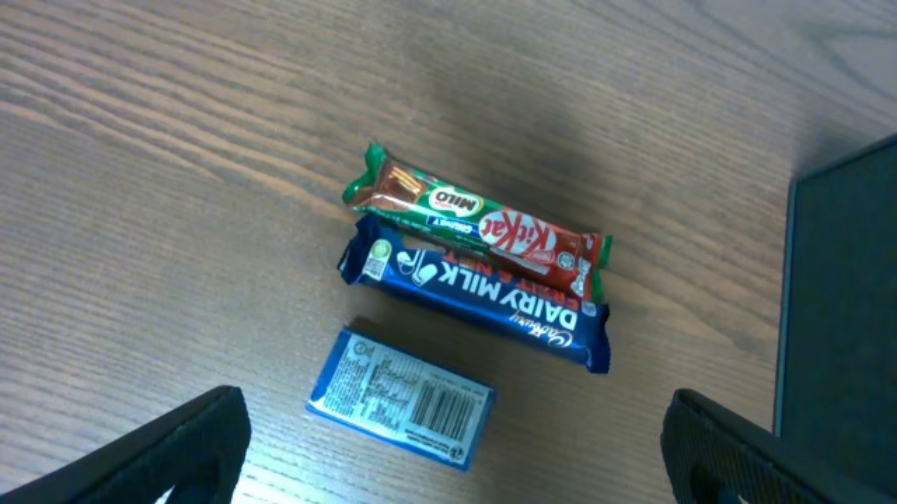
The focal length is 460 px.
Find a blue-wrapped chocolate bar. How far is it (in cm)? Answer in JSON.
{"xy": [456, 284], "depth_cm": 22.2}
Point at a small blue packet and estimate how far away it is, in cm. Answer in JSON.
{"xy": [384, 392], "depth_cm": 19.9}
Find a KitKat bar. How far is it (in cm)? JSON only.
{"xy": [555, 256], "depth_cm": 23.1}
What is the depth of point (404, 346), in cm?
22.7
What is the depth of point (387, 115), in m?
0.258
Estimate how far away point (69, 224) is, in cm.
21.5
